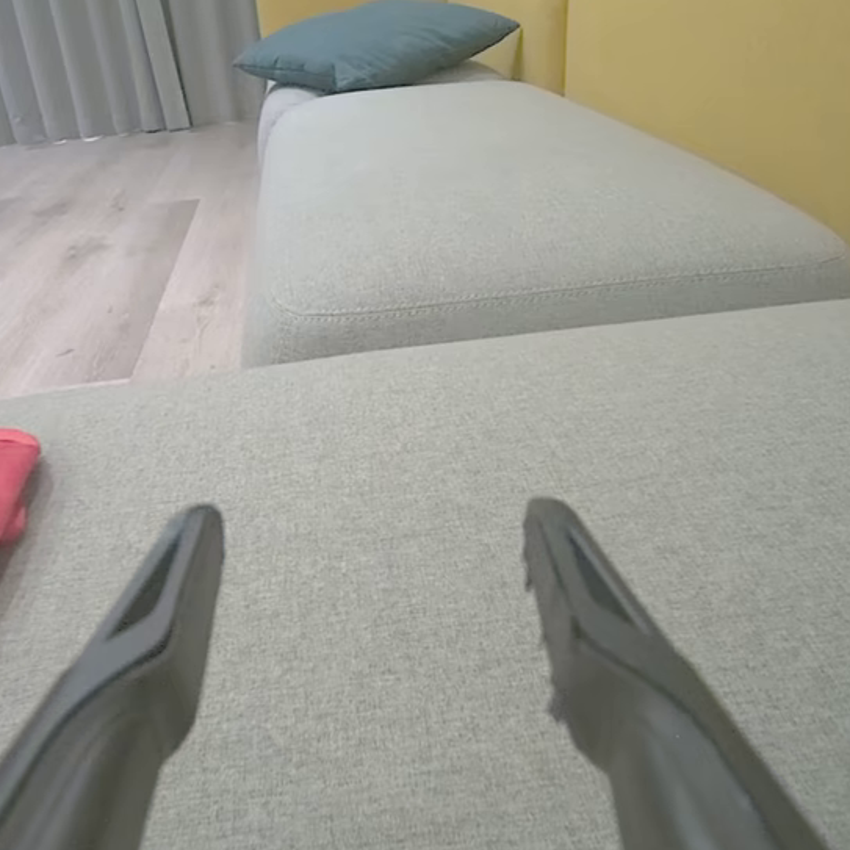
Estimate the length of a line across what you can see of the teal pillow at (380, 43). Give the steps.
Physical size ≈ 65.5 cm
Edge pixels: (235, 61), (516, 27)
Apparent size = √((516 - 235)² + (61 - 27)²) = 283 px
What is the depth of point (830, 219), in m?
0.765
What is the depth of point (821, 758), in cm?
21.5
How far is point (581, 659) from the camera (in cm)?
8.1
